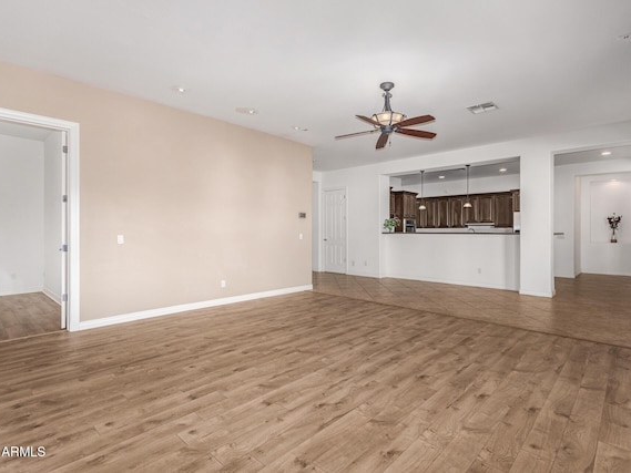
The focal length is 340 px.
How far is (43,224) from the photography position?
22.4 feet

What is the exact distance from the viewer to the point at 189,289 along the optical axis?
5.14 m

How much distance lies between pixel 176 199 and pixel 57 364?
2537 mm

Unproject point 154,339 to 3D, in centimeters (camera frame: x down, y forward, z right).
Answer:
(112, 378, -174)

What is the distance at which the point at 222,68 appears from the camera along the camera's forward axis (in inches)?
147

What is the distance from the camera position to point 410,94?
432 centimetres

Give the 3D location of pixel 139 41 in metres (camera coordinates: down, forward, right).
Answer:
(-1.81, 3.22, -1.63)

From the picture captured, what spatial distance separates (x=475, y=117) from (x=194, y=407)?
5.18 metres

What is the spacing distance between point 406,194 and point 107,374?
9069 millimetres

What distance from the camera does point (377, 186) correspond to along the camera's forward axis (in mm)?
8520

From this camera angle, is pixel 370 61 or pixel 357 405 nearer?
pixel 357 405

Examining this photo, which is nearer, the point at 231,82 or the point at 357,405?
the point at 357,405

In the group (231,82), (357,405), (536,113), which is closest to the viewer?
(357,405)

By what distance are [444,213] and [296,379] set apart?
30.9 ft

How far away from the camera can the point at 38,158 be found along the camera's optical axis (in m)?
6.79

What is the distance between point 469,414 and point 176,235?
4252mm

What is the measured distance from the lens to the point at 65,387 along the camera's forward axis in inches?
104

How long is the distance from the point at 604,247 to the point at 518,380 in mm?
8616

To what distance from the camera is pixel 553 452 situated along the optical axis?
180 centimetres

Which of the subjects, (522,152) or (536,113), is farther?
(522,152)

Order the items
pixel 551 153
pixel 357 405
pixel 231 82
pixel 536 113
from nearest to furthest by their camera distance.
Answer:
pixel 357 405 < pixel 231 82 < pixel 536 113 < pixel 551 153

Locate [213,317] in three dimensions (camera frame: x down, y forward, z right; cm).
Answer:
(110, 472, -139)

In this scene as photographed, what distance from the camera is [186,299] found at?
5.12 metres
